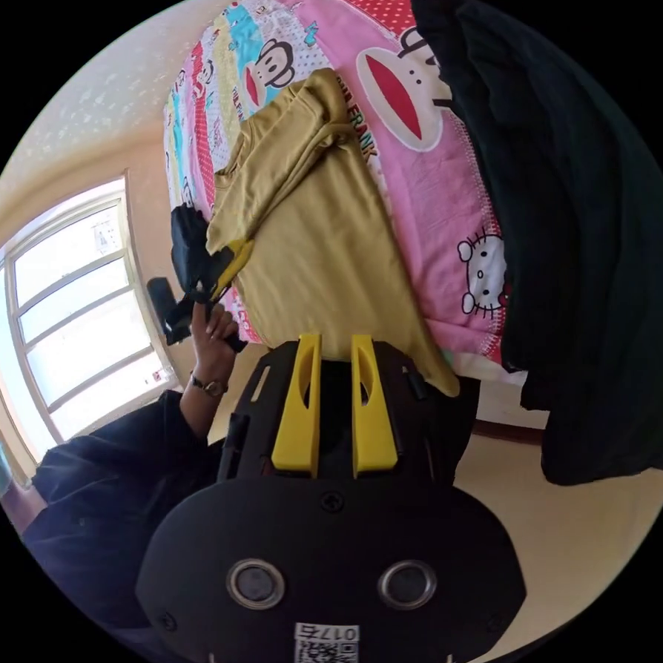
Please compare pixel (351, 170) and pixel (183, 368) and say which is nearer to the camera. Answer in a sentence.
From the camera's viewpoint, the closer of pixel (351, 170) and pixel (183, 368) is pixel (351, 170).

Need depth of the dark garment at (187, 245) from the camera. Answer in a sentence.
Seen from the camera, the dark garment at (187, 245) lies at a depth of 0.494 meters.

